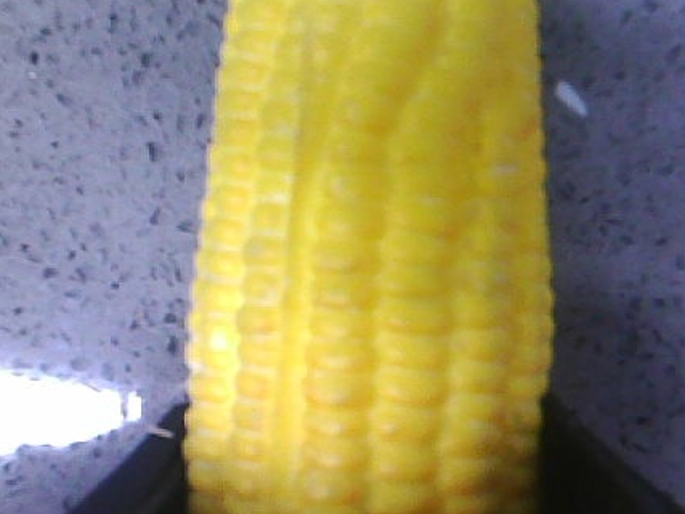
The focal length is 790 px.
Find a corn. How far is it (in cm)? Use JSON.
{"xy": [371, 342], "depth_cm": 9.3}
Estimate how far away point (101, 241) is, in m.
0.138
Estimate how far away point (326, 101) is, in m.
0.097
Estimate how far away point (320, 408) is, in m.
0.092
